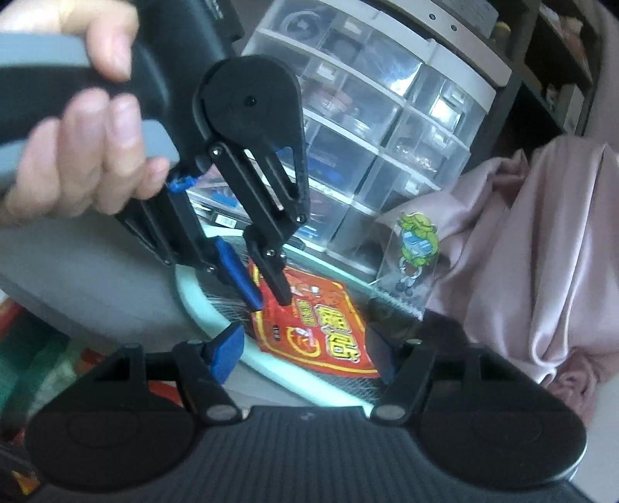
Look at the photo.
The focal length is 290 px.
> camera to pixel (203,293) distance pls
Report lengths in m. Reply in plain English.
The range from the camera to pixel (203,293) is 0.189 m.
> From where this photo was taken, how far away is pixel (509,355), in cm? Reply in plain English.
From the lens, pixel (509,355) is about 31.2 cm away.
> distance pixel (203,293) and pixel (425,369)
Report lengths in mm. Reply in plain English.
From pixel (203,293) to pixel (425,369) it is 157 mm.
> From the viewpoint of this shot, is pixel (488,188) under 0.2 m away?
no
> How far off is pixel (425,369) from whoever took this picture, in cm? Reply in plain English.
In camera coordinates, pixel (425,369) has a depth of 7.4 cm.
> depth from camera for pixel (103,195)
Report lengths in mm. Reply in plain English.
From where the picture was taken, pixel (103,195) is about 79 mm away.
